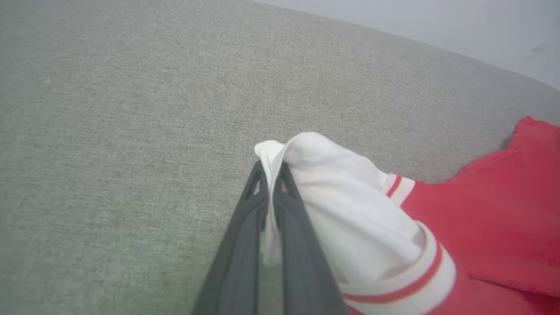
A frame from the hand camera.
Would you say the surface at (68, 137) lies more than 25 centimetres from where the camera is? (Y/N)
=> N
Which sits further from the lens, the surface at (127, 16) or the surface at (264, 118)?
=> the surface at (127, 16)
Are the camera and the surface at (172, 279) separated by more than 30 centimetres? (Y/N)
=> N
The surface at (275, 68) — depth?
=> approximately 21.9 centimetres
Let me know the depth of the surface at (290, 213).
=> approximately 7.4 centimetres
What distance separates the surface at (112, 230) from the camera?
=> approximately 11.6 centimetres
